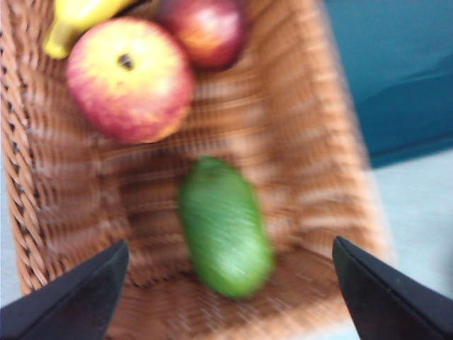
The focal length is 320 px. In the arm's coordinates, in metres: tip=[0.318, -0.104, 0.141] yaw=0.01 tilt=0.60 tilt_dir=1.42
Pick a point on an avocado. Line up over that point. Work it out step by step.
Avocado: at (224, 226)
Spot straight below the gripper: (222, 247)
Gap right in the image ≈ 0.001 m
Gap up in the image ≈ 0.011 m
Image right, in the arm's axes = (cos(yaw), sin(yaw)) = (cos(0.01), sin(0.01)) = (1.000, 0.010)
Image up, in the arm's axes = (-sin(yaw), cos(yaw)) = (-0.010, 1.000)
Move = gap right * image right + gap up * image up = 0.001 * (1.000, 0.010) + 0.011 * (-0.010, 1.000) = (0.001, 0.011) m
Target = tip + move = (0.318, -0.104) + (0.001, 0.011) = (0.319, -0.093) m
Length of the move = sqrt(0.001^2 + 0.011^2) = 0.011 m
Already lined up (within 0.02 m)? 0.011 < 0.02, so yes
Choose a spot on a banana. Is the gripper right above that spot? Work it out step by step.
Banana: at (73, 21)
Spot straight below the gripper: (222, 247)
Gap right in the image ≈ -0.093 m
Gap up in the image ≈ 0.138 m
Image right, in the arm's axes = (cos(yaw), sin(yaw)) = (cos(0.01), sin(0.01)) = (1.000, 0.010)
Image up, in the arm's axes = (-sin(yaw), cos(yaw)) = (-0.010, 1.000)
Move = gap right * image right + gap up * image up = -0.093 * (1.000, 0.010) + 0.138 * (-0.010, 1.000) = (-0.094, 0.137) m
Target = tip + move = (0.318, -0.104) + (-0.094, 0.137) = (0.224, 0.033) m
Length of the move = sqrt((-0.094)^2 + 0.137^2) = 0.166 m
Lined up (within 0.02 m)? 0.166 >= 0.02, so no
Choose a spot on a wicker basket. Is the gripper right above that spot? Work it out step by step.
Wicker basket: at (298, 141)
Spot straight below the gripper: (222, 247)
Gap right in the image ≈ 0.057 m
Gap up in the image ≈ 0.072 m
Image right, in the arm's axes = (cos(yaw), sin(yaw)) = (cos(0.01), sin(0.01)) = (1.000, 0.010)
Image up, in the arm's axes = (-sin(yaw), cos(yaw)) = (-0.010, 1.000)
Move = gap right * image right + gap up * image up = 0.057 * (1.000, 0.010) + 0.072 * (-0.010, 1.000) = (0.056, 0.073) m
Target = tip + move = (0.318, -0.104) + (0.056, 0.073) = (0.374, -0.031) m
Length of the move = sqrt(0.056^2 + 0.073^2) = 0.092 m
Lined up (within 0.02 m)? 0.092 >= 0.02, so no
